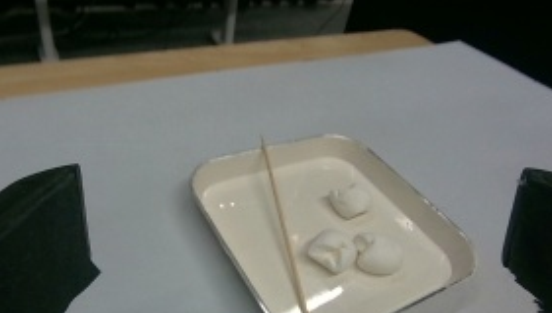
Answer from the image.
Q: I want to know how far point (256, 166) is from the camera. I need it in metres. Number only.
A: 0.322
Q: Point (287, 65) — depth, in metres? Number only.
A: 0.484
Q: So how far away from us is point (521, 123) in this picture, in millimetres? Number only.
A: 469
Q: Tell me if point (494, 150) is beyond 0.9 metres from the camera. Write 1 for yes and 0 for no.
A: 0
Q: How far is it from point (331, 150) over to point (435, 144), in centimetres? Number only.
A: 11.6
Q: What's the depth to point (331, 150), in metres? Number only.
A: 0.353
